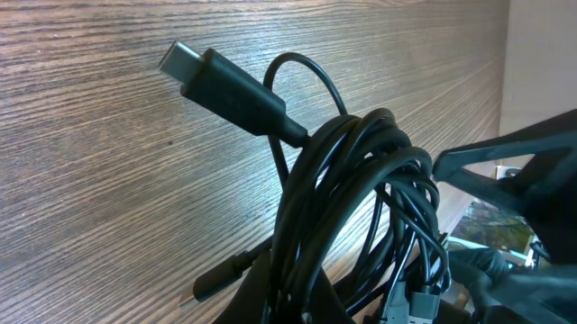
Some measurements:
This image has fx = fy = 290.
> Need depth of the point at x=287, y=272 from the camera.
Roughly 7.9 cm.
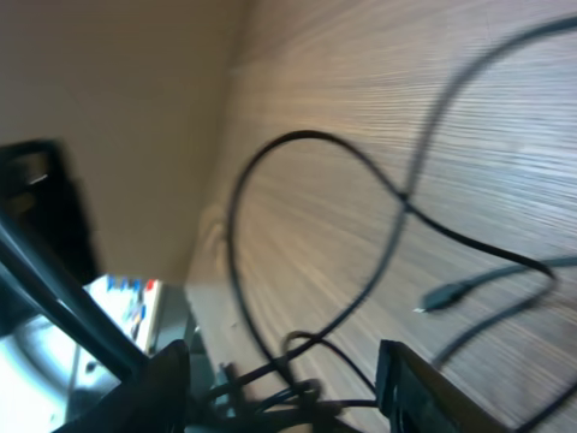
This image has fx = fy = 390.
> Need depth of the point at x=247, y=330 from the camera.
Roughly 54.2 cm.
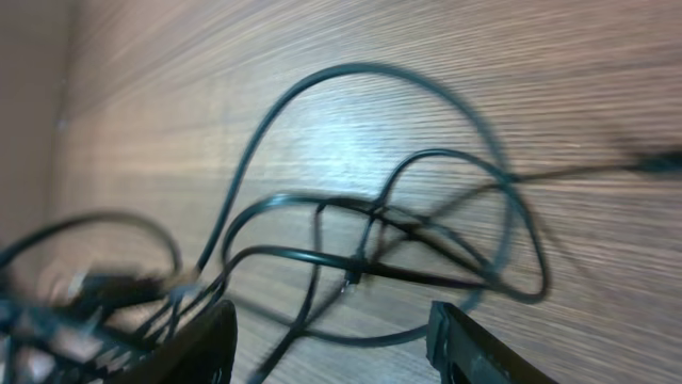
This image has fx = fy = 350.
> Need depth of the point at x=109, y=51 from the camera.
Roughly 56.7 cm.
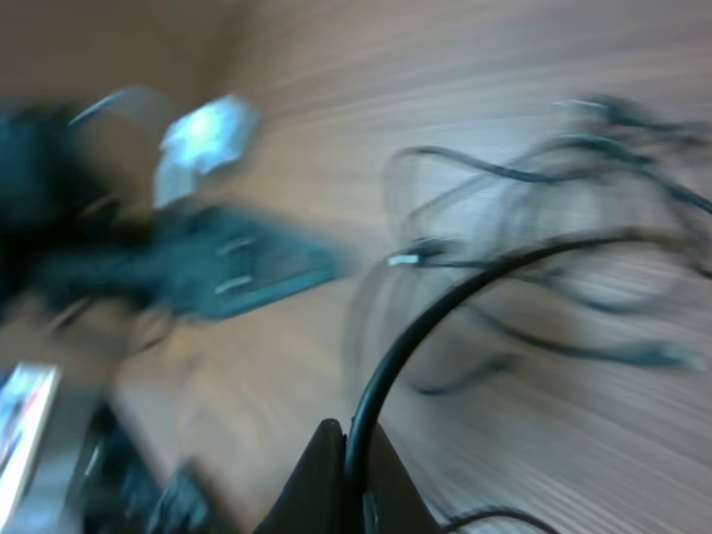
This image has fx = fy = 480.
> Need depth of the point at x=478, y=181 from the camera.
Roughly 39.0 cm.
